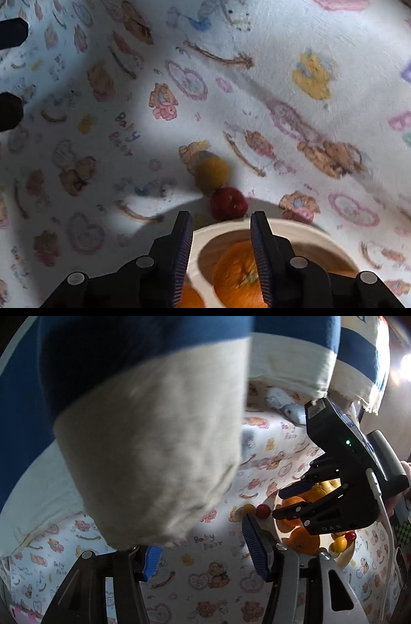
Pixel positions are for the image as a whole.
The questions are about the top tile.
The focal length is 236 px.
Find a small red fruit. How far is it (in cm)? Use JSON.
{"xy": [229, 203], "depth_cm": 15.7}
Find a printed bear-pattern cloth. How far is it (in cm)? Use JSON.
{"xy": [298, 52], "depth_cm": 6.7}
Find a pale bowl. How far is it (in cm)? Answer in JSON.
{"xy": [301, 236], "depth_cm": 14.5}
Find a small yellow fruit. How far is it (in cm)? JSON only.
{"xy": [209, 172], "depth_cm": 17.1}
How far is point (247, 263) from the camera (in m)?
0.124
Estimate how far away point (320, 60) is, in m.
0.064
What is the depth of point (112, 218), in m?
0.164
